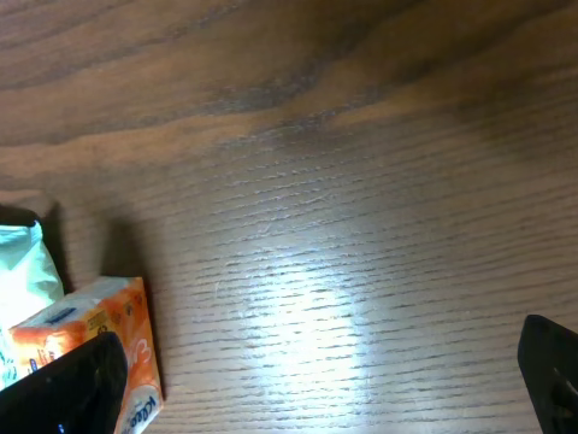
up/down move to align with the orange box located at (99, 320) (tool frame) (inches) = down by 1.1
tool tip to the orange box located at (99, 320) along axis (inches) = 1.9
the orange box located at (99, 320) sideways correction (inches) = left by 3.3
